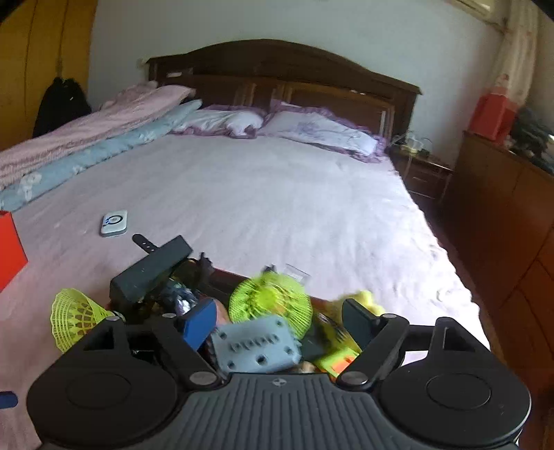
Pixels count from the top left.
Would you say the spot at pixel (x=487, y=173) is behind the grey-blue perforated plastic block at (x=255, y=346), depth-wise, from the camera's view? Answer yes or no.

yes

Does the gap between the lens and the spot at pixel (x=140, y=184) exceed 4.6 ft? Answer yes or no.

no

Which sits in front relative to the camera, the spot at pixel (x=271, y=409) or the spot at pixel (x=270, y=23)? Tell me briefly.

The spot at pixel (x=271, y=409), it seems.

What's the depth of the spot at pixel (x=330, y=125) in this frame in feet? Roughly is fine. Tell me briefly.

About 5 ft from the camera.

Tell me how far into the scene the spot at pixel (x=327, y=145) sits, measured from the camera. I need it in feet. Roughly is fine. Tell me briefly.

Estimated at 4 ft.

How much distance separates the camera from the spot at pixel (x=435, y=101) in feet? Roughly is fine. Answer in a sentence.

The camera is 5 ft from the spot at pixel (x=435, y=101).

